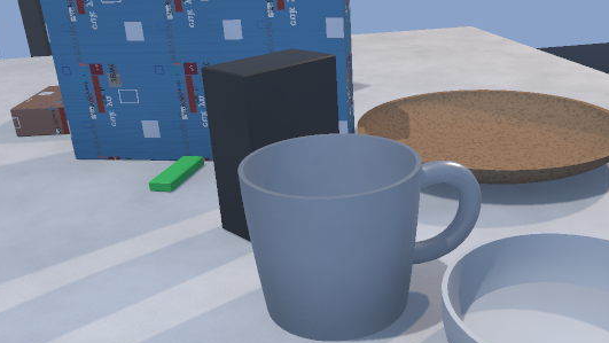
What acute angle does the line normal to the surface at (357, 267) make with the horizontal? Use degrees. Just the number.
5

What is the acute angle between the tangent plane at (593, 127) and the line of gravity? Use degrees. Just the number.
56

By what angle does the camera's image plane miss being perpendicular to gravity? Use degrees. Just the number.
69

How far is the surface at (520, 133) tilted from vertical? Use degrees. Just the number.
90

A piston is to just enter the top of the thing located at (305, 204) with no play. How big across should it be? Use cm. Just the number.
7.1

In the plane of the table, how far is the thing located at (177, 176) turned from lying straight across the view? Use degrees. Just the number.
74

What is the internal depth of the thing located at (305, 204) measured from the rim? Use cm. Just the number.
6.3

